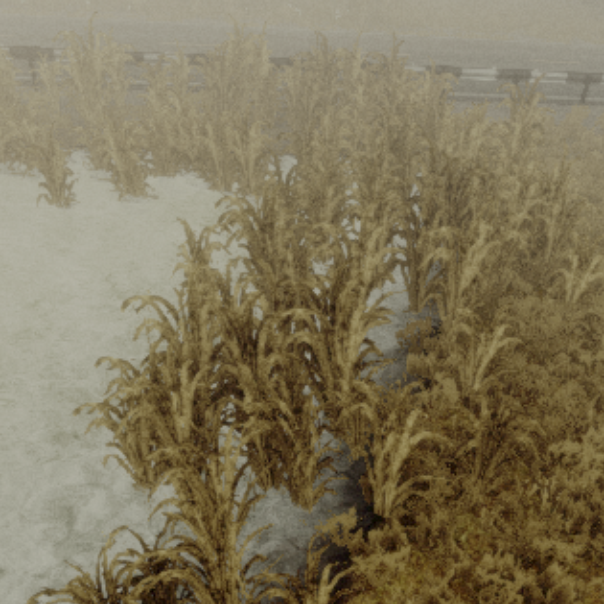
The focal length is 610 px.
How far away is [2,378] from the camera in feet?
26.4

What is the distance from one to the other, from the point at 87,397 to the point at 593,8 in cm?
3326

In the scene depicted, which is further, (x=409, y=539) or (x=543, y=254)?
(x=543, y=254)

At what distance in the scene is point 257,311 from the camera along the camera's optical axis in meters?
9.10

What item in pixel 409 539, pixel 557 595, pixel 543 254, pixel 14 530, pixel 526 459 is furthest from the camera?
pixel 543 254

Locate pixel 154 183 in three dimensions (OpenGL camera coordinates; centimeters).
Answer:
(-302, 242, -1314)

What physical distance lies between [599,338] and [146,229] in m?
7.95

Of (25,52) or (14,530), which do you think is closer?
(14,530)

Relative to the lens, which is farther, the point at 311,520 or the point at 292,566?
the point at 311,520

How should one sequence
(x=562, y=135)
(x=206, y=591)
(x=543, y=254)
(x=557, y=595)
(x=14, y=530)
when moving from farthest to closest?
(x=562, y=135)
(x=543, y=254)
(x=14, y=530)
(x=557, y=595)
(x=206, y=591)

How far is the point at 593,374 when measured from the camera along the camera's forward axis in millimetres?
7444

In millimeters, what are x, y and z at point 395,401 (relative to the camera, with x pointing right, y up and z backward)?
(1082, -1147, -6851)

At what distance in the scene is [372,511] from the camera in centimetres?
592

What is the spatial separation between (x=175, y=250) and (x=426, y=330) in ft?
15.7

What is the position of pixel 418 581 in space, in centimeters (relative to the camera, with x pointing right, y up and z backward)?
(105, -251, -528)

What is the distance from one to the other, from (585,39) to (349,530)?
26.0m

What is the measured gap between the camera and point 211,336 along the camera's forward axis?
20.9 ft

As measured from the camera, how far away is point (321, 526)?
543 centimetres

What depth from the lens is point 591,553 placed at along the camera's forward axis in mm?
5304

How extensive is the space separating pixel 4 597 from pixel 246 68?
12.0 meters

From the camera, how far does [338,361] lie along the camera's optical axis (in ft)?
19.5

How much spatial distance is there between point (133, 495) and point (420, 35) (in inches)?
858

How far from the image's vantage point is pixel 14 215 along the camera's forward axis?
11942 mm
